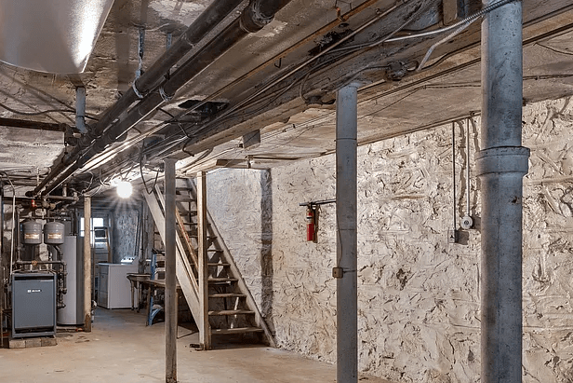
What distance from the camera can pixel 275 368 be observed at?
474 cm

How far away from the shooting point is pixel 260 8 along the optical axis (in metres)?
1.72

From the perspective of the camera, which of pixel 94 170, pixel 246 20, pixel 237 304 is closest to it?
pixel 246 20

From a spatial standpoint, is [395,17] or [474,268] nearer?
[395,17]

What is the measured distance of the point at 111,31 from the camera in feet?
7.18

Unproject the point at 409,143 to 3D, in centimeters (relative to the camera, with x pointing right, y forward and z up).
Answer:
(96, 442, 37)

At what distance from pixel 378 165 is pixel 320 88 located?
2226 millimetres

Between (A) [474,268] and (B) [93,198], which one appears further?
(B) [93,198]

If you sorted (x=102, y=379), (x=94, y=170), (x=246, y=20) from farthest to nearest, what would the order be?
1. (x=94, y=170)
2. (x=102, y=379)
3. (x=246, y=20)

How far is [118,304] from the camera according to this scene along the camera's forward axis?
9.08 metres

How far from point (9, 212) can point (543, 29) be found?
655cm

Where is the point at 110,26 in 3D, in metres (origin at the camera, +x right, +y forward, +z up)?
(-0.79, 2.14, 0.73)

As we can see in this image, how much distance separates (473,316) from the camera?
3886 millimetres

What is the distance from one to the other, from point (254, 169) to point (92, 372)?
9.78ft

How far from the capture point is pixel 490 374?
165 centimetres

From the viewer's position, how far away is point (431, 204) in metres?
4.24

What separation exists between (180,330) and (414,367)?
3.54 metres

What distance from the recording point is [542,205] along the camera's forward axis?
3.60 m

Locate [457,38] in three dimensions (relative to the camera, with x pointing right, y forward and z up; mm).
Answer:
(677, 2324, 623)

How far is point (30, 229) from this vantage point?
20.4 ft

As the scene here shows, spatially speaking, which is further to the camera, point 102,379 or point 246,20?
point 102,379

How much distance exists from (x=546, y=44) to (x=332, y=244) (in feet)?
9.19

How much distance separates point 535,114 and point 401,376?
7.41 ft
